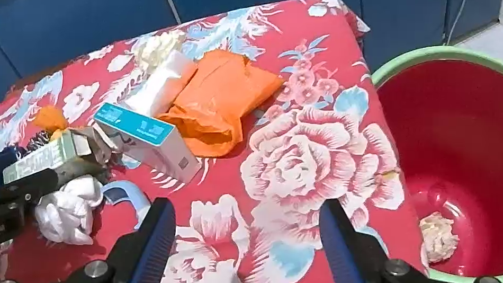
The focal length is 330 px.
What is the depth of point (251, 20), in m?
0.385
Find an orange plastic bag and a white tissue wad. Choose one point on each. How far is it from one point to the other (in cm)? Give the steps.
Orange plastic bag: at (224, 89), depth ≈ 27.1 cm
White tissue wad: at (173, 73), depth ≈ 29.2 cm
Offset in the image plane ≈ 5.2 cm
Depth offset = 29.2 - 27.1 = 2.1 cm
Straight-line distance = √(offset in the image plane² + depth offset²) = √(5.2² + 2.1²) = 5.6 cm
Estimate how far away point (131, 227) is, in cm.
22.7
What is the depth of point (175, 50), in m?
0.289
